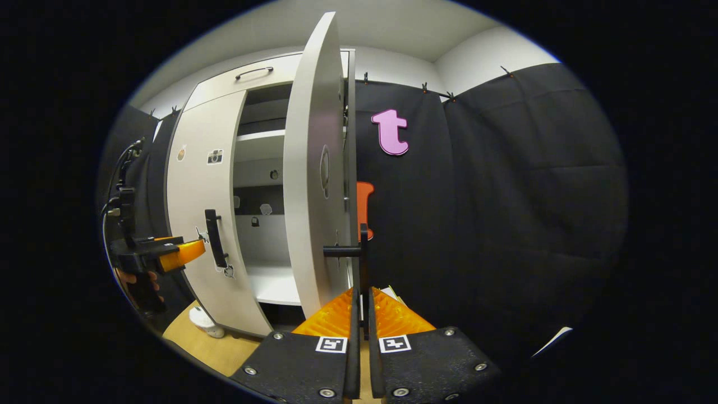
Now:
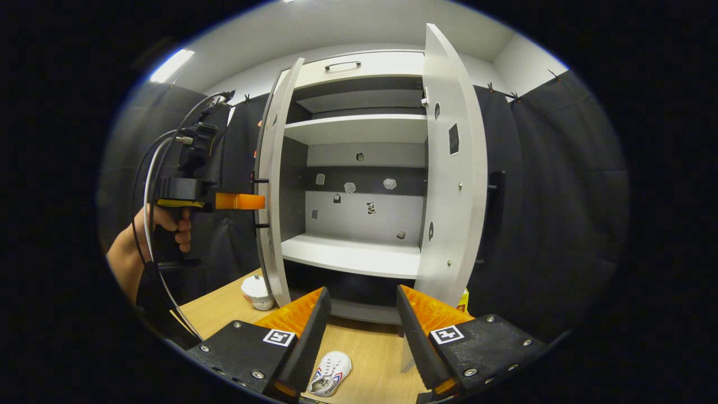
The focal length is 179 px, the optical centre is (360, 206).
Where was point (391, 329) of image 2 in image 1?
hidden
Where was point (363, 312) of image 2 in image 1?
hidden
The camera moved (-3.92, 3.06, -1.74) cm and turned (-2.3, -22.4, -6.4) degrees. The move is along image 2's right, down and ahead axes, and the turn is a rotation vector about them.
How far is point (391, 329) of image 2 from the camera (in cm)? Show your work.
In image 1: hidden, so can't triangulate
Estimated depth ≈ 34.8 cm
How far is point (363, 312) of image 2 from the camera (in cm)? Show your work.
In image 1: hidden, so can't triangulate
Estimated depth ≈ 40.8 cm
